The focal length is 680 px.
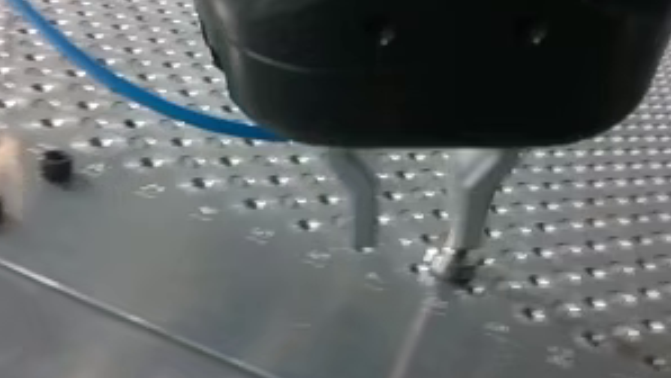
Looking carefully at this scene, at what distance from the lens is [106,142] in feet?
0.834

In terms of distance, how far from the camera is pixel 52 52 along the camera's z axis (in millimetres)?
304

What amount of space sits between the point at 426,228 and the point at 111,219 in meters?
0.111

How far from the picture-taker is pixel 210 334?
0.610 feet

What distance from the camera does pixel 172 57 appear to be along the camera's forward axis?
0.329 meters

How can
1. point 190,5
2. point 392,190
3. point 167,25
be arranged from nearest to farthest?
point 392,190
point 167,25
point 190,5

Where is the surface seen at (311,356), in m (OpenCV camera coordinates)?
(-0.006, 0.046, 0.187)

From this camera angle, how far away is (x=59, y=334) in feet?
0.571

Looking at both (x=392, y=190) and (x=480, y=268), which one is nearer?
(x=480, y=268)

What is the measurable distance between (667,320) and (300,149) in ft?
0.504

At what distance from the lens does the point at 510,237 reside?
0.862 ft

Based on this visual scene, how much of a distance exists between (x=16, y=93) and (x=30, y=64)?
28mm

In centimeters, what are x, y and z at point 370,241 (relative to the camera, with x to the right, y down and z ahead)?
(1.2, 1.8, 23.1)

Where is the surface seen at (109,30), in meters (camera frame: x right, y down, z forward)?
(-0.109, -0.077, 0.338)

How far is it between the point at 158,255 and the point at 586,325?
0.141 metres

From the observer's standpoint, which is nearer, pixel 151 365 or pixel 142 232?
pixel 151 365

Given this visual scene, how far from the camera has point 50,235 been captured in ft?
0.668

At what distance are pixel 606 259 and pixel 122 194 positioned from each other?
18.2 centimetres

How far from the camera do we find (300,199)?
0.253 metres

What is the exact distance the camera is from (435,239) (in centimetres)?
25.0

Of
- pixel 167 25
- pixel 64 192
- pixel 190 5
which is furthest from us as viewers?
pixel 190 5

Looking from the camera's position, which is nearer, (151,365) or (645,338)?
(151,365)

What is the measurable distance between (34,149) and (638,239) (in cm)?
23.9
